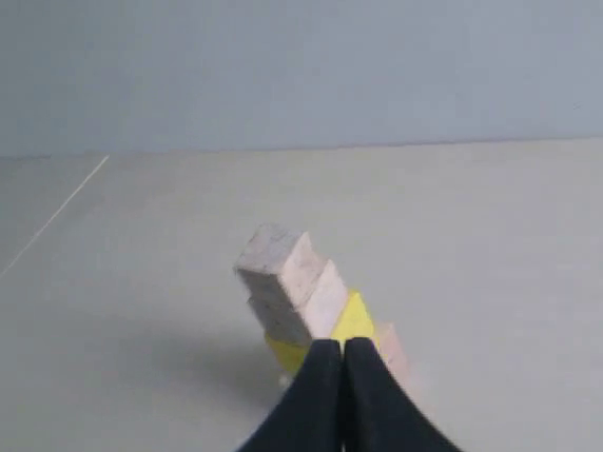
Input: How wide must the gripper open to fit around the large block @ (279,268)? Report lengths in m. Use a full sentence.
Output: The large block @ (279,268) has a width of 0.055 m.
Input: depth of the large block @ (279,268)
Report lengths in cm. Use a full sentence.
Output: From the lens, the large block @ (279,268) is about 33.4 cm away.
